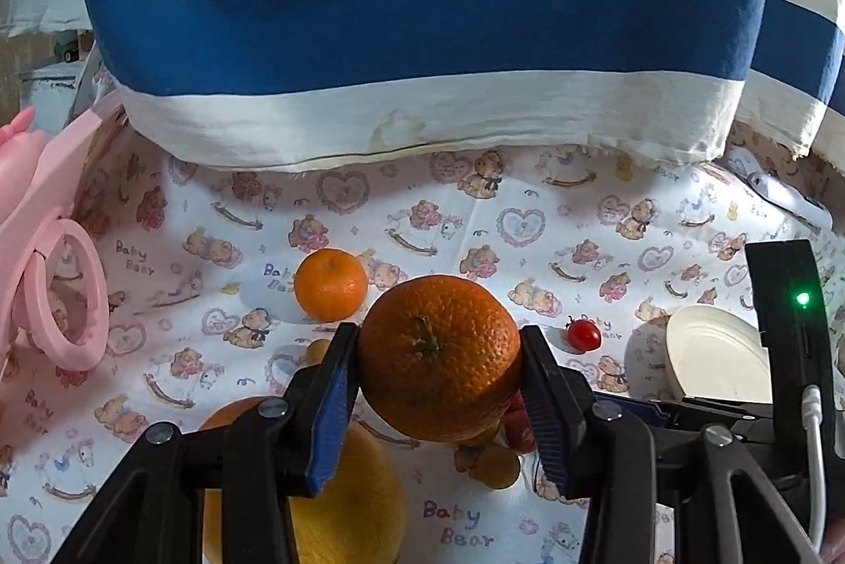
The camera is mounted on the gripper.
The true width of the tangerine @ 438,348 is 46 mm.
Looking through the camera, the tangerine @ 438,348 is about 101 mm away.
